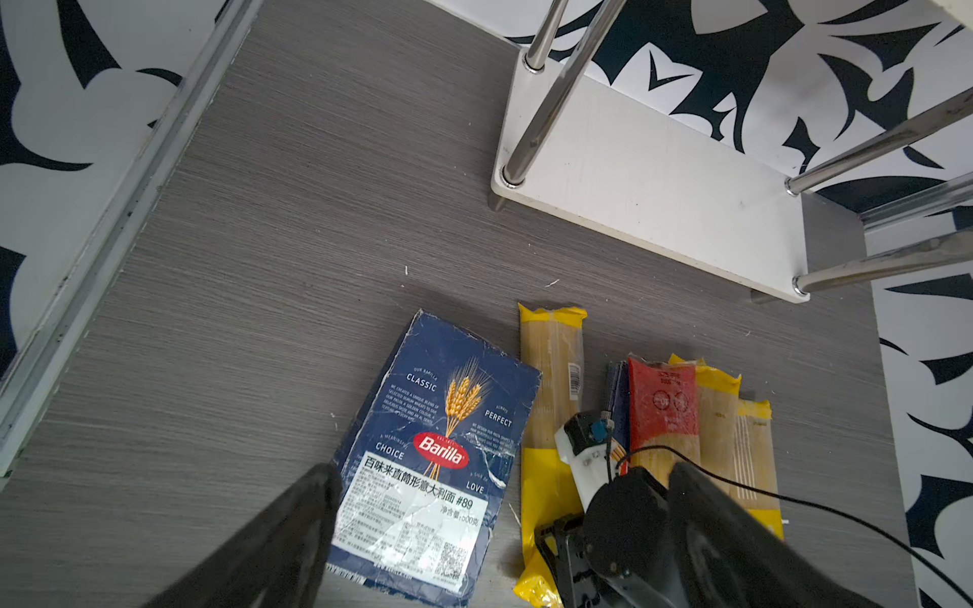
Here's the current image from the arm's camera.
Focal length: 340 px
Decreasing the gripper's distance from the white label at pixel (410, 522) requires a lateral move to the left.
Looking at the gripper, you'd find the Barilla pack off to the left in this shot.
